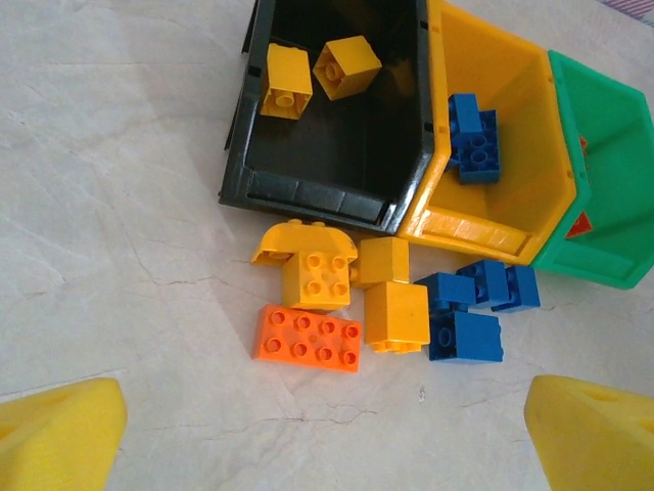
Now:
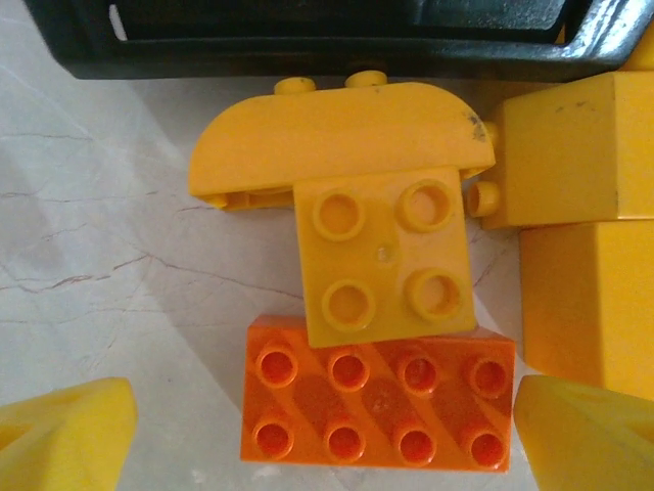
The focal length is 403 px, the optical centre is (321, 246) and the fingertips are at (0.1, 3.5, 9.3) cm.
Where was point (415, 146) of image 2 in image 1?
[335, 247]
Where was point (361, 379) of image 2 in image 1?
[309, 326]
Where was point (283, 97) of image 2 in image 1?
[293, 224]
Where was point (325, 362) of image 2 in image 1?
[296, 318]
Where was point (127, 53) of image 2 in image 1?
[243, 200]
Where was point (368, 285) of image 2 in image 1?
[321, 283]
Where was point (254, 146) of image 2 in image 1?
[285, 238]
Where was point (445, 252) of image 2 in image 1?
[342, 278]
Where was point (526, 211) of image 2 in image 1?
[366, 278]
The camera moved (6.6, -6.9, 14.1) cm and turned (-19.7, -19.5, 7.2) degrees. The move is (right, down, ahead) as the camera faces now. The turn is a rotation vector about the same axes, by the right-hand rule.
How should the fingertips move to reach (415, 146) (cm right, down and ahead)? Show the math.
Same point in image 1: (335, 247)
Lens distortion: small
With the camera's turn undone = (335, 247) rotated by (19.7, 19.5, -7.2) degrees = (477, 84)
Parallax in x = 477 − 415 = 62 px
Pixels from centre = 477 − 321 = 156 px
Depth = (focal length × move right − pixels from centre × move ahead) / parallax = (403 × 6.6 − 156 × 14.1) / 62 = (2659.8 − 2199.6) / 62 = 460.2 / 62 = 7.4 cm
Right of the camera = (x − centre x) × depth / focal length = (415 − 321) × 7.4 / 403 = 1.7 cm
Down from the camera = (y − centre y) × depth / focal length = (146 − 246) × 7.4 / 403 = -1.8 cm
From the fingertips = (right, down, depth) − fingertips = (1.7, -1.8, 7.4) − (0.1, 3.5, 9.3) = (1.6, -5.3, -1.9) cm
Would the fingertips close on that exact spot? no
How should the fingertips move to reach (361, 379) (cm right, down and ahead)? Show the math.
Same point in image 1: (309, 326)
Lens distortion: small
With the camera's turn undone = (309, 326) rotated by (19.7, 19.5, -7.2) degrees = (453, 177)
Parallax in y = 177 − 379 = -202 px
Pixels from centre = 177 − 246 = -69 px
Depth = (focal length × move down − pixels from centre × move ahead) / parallax = (403 × (-6.9) − (-69) × 14.1) / (-202) = (-2780.7 − (-972.9)) / (-202) = -1807.8 / (-202) = 8.9 cm
Right of the camera = (x − centre x) × depth / focal length = (361 − 321) × 8.9 / 403 = 0.9 cm
Down from the camera = (y − centre y) × depth / focal length = (379 − 246) × 8.9 / 403 = 2.9 cm
From the fingertips = (right, down, depth) − fingertips = (0.9, 2.9, 8.9) − (0.1, 3.5, 9.3) = (0.8, -0.6, -0.4) cm
Would the fingertips close on that exact spot? yes
